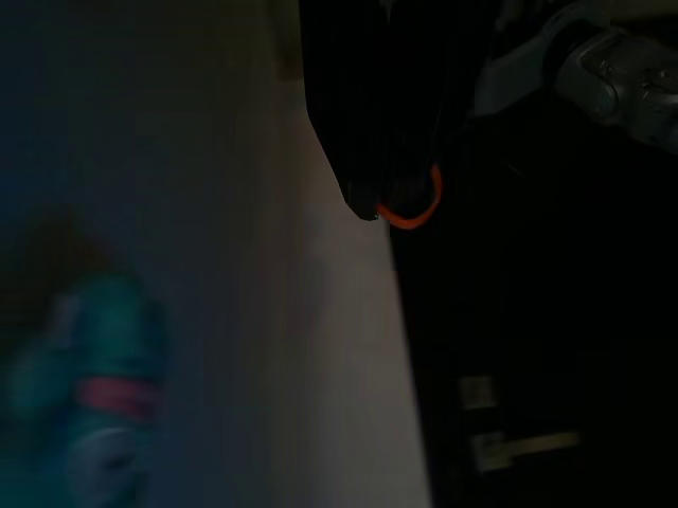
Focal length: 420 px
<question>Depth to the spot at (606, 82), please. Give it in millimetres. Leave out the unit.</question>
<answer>281</answer>
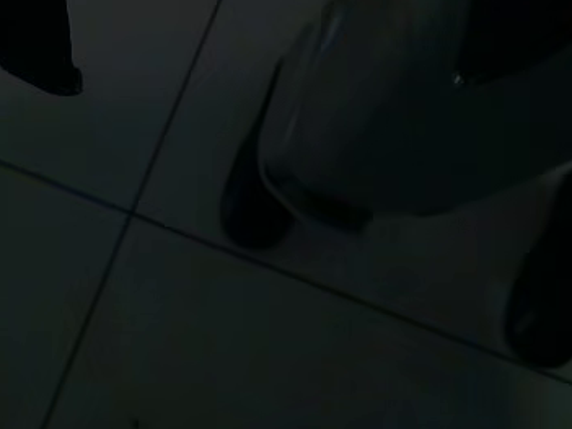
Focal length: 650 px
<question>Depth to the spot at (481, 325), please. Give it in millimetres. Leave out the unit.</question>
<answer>580</answer>
